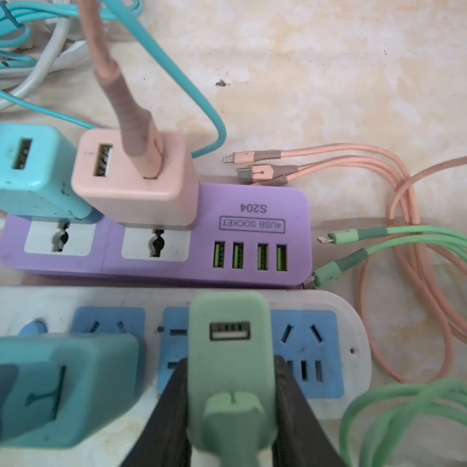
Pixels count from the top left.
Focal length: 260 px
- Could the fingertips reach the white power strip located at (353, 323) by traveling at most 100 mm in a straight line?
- Yes
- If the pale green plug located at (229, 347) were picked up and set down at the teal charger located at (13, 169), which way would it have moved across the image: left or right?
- Left
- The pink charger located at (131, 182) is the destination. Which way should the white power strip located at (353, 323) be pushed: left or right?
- Left
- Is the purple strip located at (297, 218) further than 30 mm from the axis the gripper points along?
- Yes
